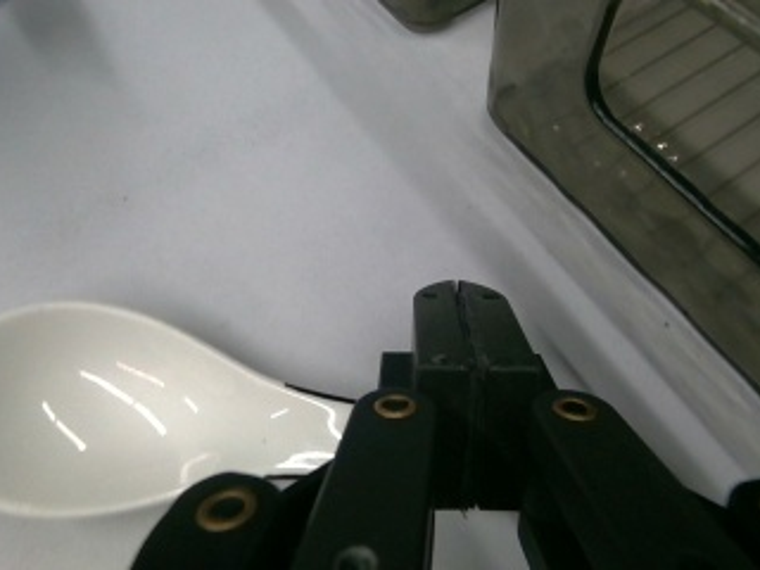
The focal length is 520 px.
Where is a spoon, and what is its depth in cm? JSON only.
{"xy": [86, 409], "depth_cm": 9.5}
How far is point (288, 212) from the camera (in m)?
0.138
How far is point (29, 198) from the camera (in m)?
0.146
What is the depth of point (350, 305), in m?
0.125
